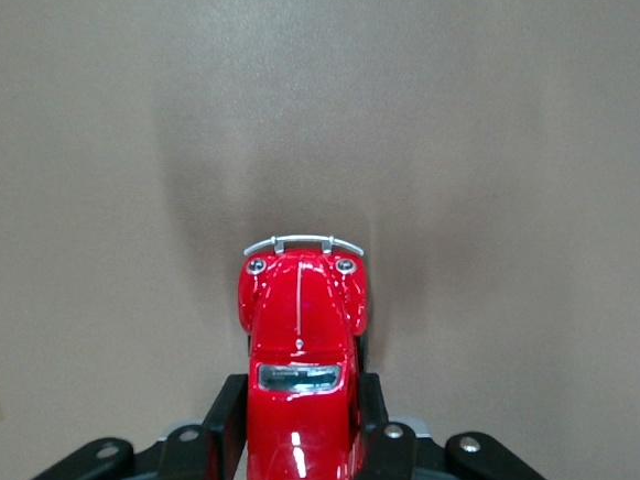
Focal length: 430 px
What is the distance between the camera and the red beetle toy at 299,380 in inches? Digits only. 5.1
Looking from the camera, how much further away is the spot at pixel 105,89 than the spot at pixel 131,472 in inches? Digits only. 1.7
Which object, the spot at pixel 250,476 or the spot at pixel 190,151, has more distance to the camera? spot at pixel 190,151
How far is the red beetle toy at 299,380 from the spot at pixel 576,415 in inches? Digits only. 4.6
Relative to the camera, is the spot at pixel 117,476 nearer than the spot at pixel 576,415? Write 1 for yes and 0 for no. 1
Distance of the spot at pixel 105,89 relative to the spot at pixel 117,476 in inches? Digits only. 5.0
Using depth, how far is the spot at pixel 481,331 from the spot at pixel 190,151 in inches? Digits only. 5.1
